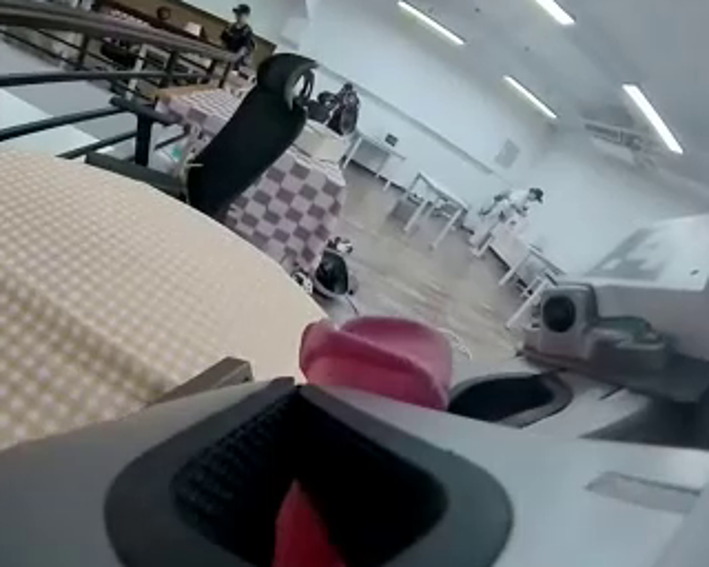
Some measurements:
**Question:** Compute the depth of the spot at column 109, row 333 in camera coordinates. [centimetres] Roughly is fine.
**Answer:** 33cm

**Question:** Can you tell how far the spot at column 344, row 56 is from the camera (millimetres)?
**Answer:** 5725mm

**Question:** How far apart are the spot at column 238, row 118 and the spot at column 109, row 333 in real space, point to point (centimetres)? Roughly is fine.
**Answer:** 102cm

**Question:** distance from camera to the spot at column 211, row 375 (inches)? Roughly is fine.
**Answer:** 11in

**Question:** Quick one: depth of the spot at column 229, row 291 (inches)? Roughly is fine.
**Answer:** 20in

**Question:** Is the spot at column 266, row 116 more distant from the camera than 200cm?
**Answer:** No

